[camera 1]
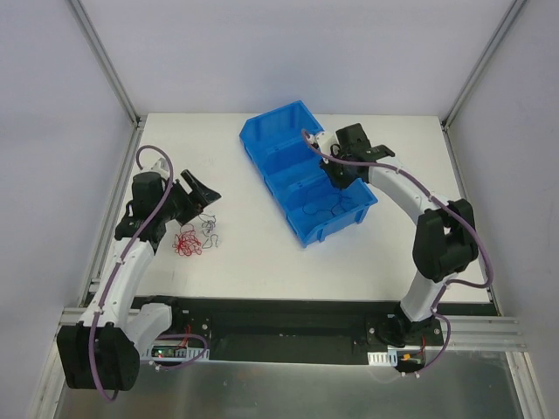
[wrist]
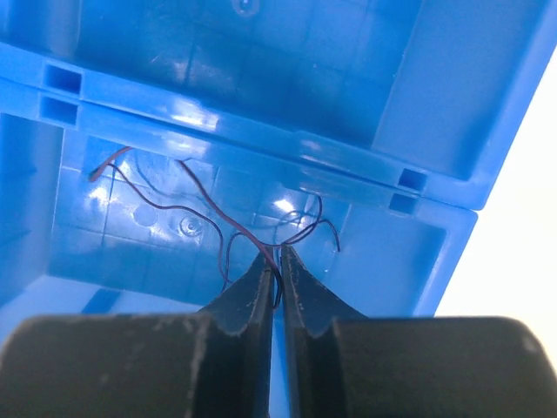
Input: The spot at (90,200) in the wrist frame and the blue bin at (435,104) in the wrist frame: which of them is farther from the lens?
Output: the spot at (90,200) in the wrist frame
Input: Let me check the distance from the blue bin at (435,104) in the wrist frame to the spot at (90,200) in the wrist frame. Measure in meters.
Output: about 0.225 metres
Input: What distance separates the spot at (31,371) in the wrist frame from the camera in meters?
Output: about 0.031 metres
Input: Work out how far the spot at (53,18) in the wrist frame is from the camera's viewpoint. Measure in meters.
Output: about 0.182 metres
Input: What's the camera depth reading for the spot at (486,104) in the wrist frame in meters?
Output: about 0.144 metres
